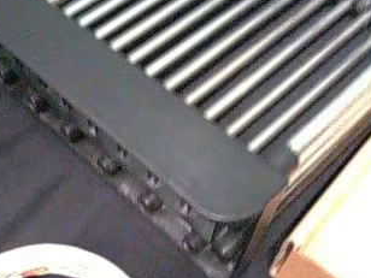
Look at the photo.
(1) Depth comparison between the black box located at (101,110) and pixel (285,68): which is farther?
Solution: I think pixel (285,68).
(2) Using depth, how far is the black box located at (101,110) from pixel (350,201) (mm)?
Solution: roughly 150mm
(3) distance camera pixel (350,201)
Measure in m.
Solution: The depth is 0.259m.
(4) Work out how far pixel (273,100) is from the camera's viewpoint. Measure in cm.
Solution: It's 28.6cm away.
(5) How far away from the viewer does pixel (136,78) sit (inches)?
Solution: Its depth is about 7.4in.
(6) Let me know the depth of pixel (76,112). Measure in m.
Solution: Approximately 0.257m.
